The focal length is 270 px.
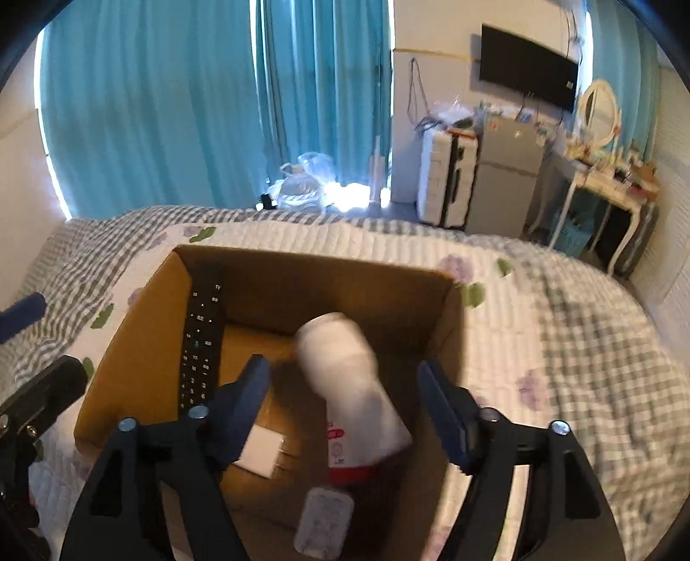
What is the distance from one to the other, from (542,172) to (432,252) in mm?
1782

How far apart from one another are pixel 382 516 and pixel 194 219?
476 mm

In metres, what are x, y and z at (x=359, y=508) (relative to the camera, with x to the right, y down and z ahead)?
(0.012, 0.167, 0.151)

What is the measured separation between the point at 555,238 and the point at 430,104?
1204 mm

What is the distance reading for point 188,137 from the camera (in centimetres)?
102.0

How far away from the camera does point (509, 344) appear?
230 mm

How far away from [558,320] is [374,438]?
25.4cm

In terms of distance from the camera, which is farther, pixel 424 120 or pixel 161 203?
pixel 424 120

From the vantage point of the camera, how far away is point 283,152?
6.177 feet

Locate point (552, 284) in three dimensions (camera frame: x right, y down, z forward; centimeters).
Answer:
(25.9, -0.6, 25.7)

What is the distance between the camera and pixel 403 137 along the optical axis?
1.61 m

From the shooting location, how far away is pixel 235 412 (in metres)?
0.07

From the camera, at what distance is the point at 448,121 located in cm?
117.7

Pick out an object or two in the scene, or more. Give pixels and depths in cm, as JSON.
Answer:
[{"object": "cardboard box", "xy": [134, 345], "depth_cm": 15.4}]

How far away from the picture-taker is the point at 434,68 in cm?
119.5

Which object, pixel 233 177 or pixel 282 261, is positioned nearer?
pixel 282 261

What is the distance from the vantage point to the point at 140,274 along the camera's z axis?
30.3 centimetres

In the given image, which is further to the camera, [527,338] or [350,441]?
[527,338]
